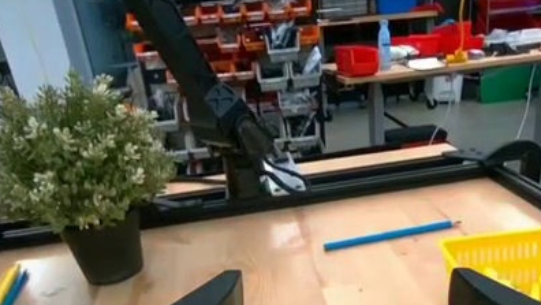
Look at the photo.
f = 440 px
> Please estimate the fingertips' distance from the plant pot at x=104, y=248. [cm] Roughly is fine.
Approx. 42 centimeters.
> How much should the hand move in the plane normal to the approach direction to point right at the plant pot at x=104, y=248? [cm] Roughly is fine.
22 centimeters left, 14 centimeters down.
